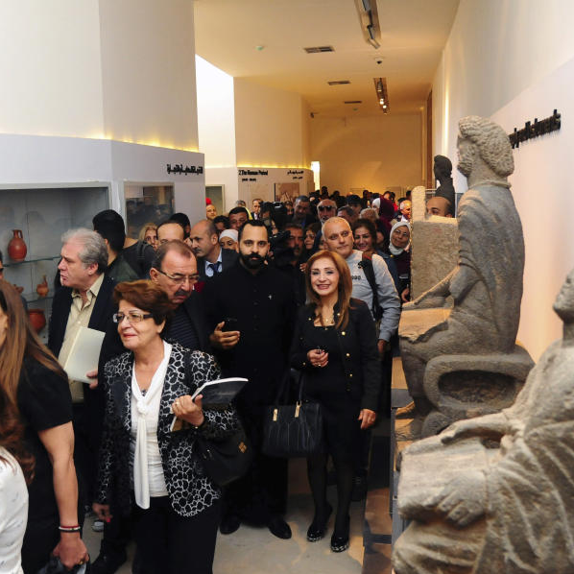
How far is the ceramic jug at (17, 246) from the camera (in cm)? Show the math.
Opposite edges: (17, 229), (17, 262)
Actual size ≈ 28.6 cm
Size in pixels = 262 - 229 = 33 px
Focal length ≈ 790 px
Depth = focal length · actual size / size in pixels = 790 · 28.6 / 33 = 684.7 cm
